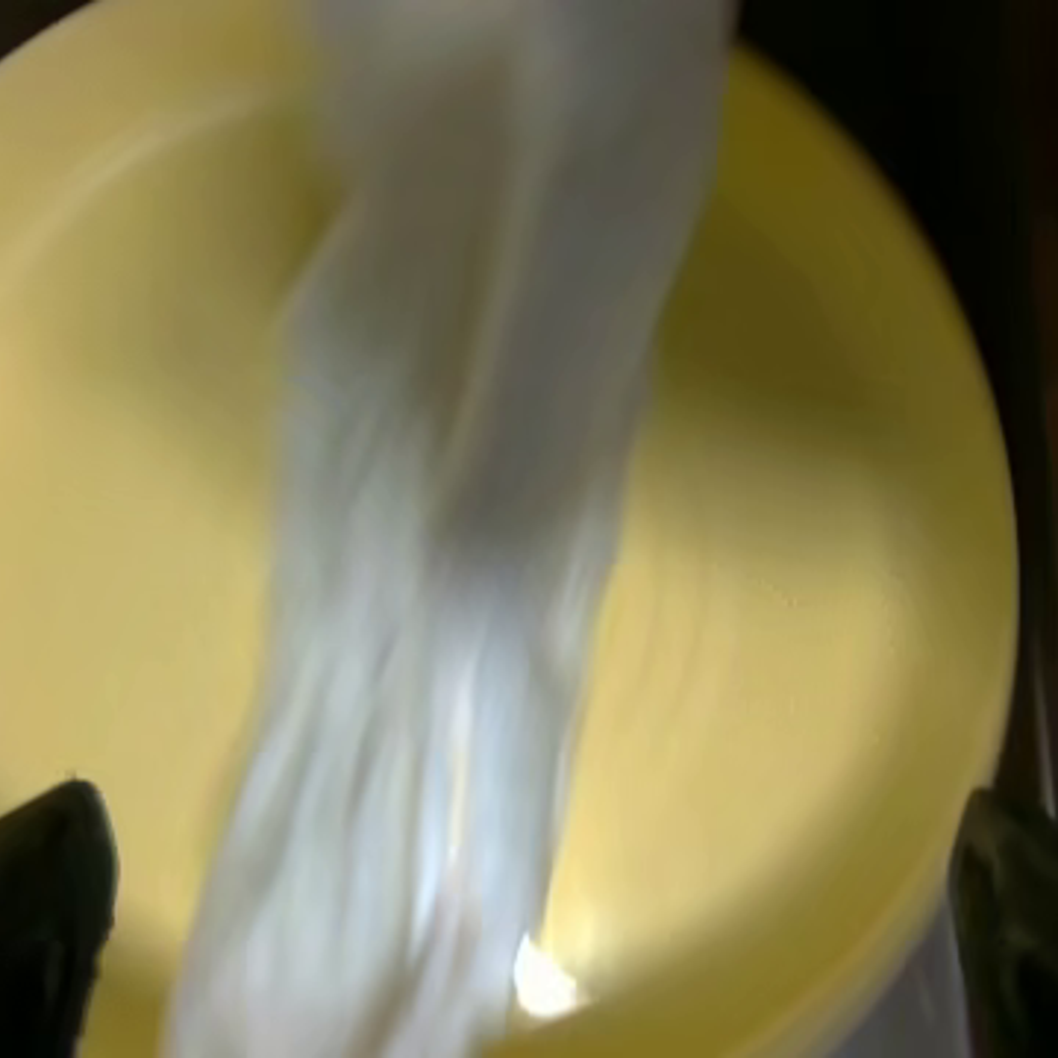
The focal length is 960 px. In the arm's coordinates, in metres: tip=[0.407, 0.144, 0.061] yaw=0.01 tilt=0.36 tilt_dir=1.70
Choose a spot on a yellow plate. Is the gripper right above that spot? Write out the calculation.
Yellow plate: at (4, 545)
Spot straight below the gripper: (539, 703)
Offset right in the image ≈ -0.090 m
Offset up in the image ≈ 0.026 m
Image right, in the arm's axes = (cos(yaw), sin(yaw)) = (cos(0.01), sin(0.01)) = (1.000, 0.010)
Image up, in the arm's axes = (-sin(yaw), cos(yaw)) = (-0.010, 1.000)
Move = offset right · image right + offset up · image up = -0.090 · (1.000, 0.010) + 0.026 · (-0.010, 1.000) = (-0.090, 0.025) m
Target = tip + move = (0.407, 0.144) + (-0.090, 0.025) = (0.317, 0.169) m
Length of the move = √((-0.090)² + 0.025²) = 0.093 m
Lined up (within 0.02 m)? 0.093 ≥ 0.02, so no
